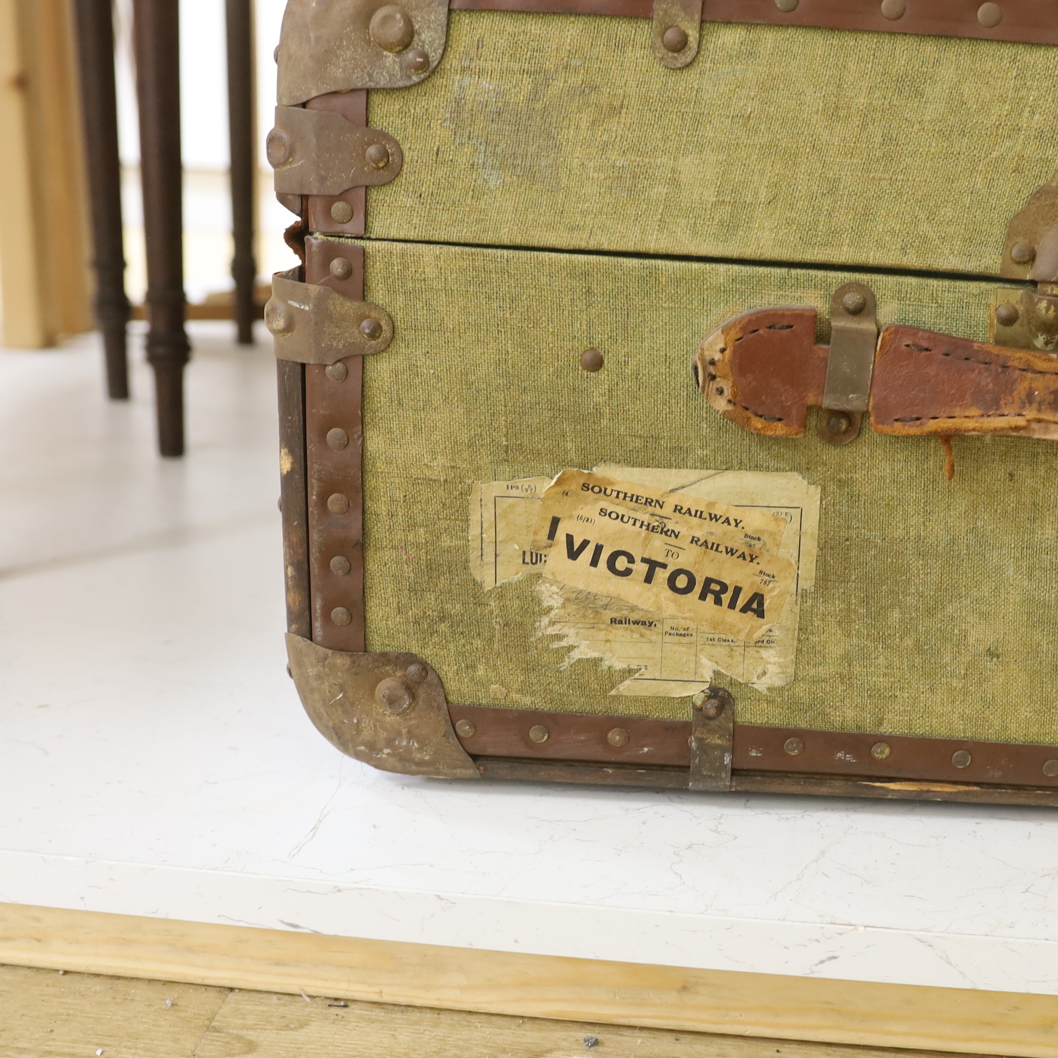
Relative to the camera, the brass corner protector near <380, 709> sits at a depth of 0.690 m.
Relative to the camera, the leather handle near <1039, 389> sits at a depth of 0.640 m.
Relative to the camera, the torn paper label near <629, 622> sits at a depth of 0.683 m.
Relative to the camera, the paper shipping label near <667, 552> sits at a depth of 0.676 m.
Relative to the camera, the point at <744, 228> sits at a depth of 0.647 m.
